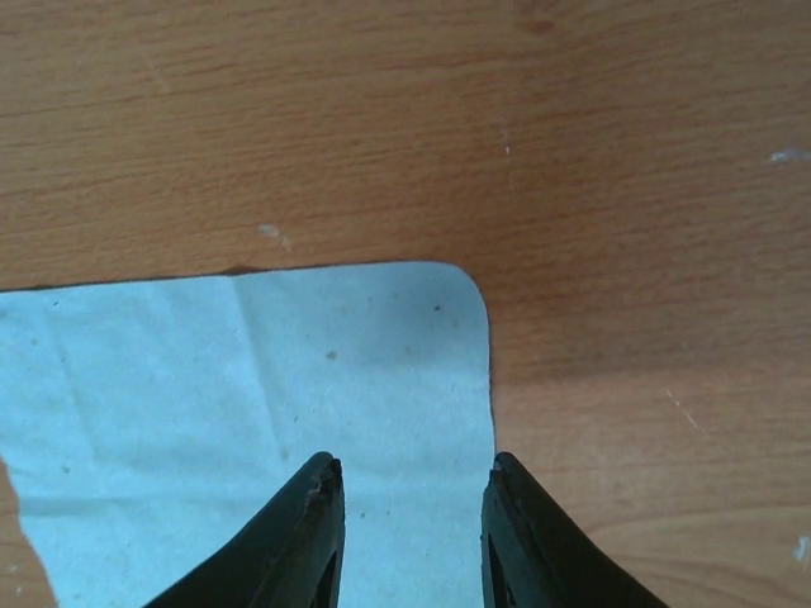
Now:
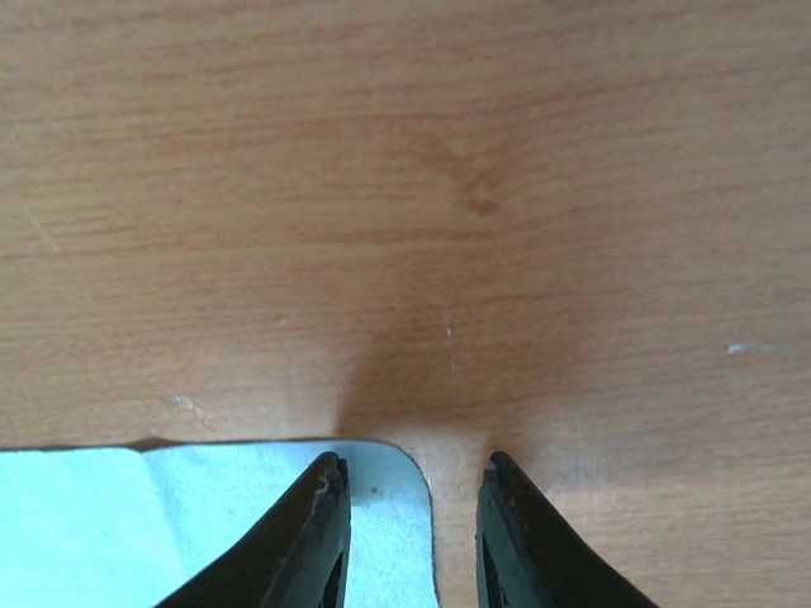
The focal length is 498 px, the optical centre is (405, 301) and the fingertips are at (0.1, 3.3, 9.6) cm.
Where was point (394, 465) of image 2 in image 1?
[455, 285]
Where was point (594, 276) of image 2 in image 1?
[642, 89]
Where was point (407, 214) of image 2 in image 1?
[471, 38]
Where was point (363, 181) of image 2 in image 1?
[432, 9]
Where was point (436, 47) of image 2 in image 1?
out of view
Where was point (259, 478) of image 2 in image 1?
[333, 300]
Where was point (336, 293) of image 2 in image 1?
[406, 117]
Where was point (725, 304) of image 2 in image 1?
[768, 111]
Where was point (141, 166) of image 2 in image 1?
[241, 7]
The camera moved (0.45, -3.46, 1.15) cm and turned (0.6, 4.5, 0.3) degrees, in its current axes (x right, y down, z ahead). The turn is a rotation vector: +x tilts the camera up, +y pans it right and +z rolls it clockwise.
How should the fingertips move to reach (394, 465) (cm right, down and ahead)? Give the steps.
Match in image 1: (455, 285)
Lens distortion: small
With the camera's turn undone = (455, 285) rotated by (-0.6, -4.5, -0.3) degrees = (416, 290)
Disparity in y = 290 - 465 = -175 px
Pixels from centre = 290 - 301 = -11 px
Depth = (focal length * move down - pixels from centre * move ahead) / disparity = (498 * (-3.46) - (-11) * 1.15) / (-175) = (-1723.08 - (-12.65)) / (-175) = -1710.43 / (-175) = 9.8 cm
Right of the camera = (x - centre x) * depth / focal length = (394 - 405) * 9.8 / 498 = -0.2 cm
Down from the camera = (y - centre y) * depth / focal length = (465 - 301) * 9.8 / 498 = 3.2 cm
From the fingertips = (right, down, depth) - fingertips = (-0.2, 3.2, 9.8) - (0.1, 3.3, 9.6) = (-0.3, -0.1, 0.2) cm
Between the fingers? yes
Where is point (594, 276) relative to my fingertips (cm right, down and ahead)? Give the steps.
Match in image 1: (642, 89)
Lens distortion: small
With the camera's turn undone = (642, 89) rotated by (-0.6, -4.5, -0.3) degrees = (594, 101)
Disparity in y = 101 - 276 = -175 px
Pixels from centre = 101 - 301 = -200 px
Depth = (focal length * move down - pixels from centre * move ahead) / disparity = (498 * (-3.46) - (-200) * 1.15) / (-175) = (-1723.08 - (-230)) / (-175) = -1493.08 / (-175) = 8.5 cm
Right of the camera = (x - centre x) * depth / focal length = (594 - 405) * 8.5 / 498 = 3.2 cm
Down from the camera = (y - centre y) * depth / focal length = (276 - 301) * 8.5 / 498 = -0.4 cm
From the fingertips = (right, down, depth) - fingertips = (3.2, -0.4, 8.5) - (0.1, 3.3, 9.6) = (3.1, -3.7, -1.1) cm
Between the fingers? no
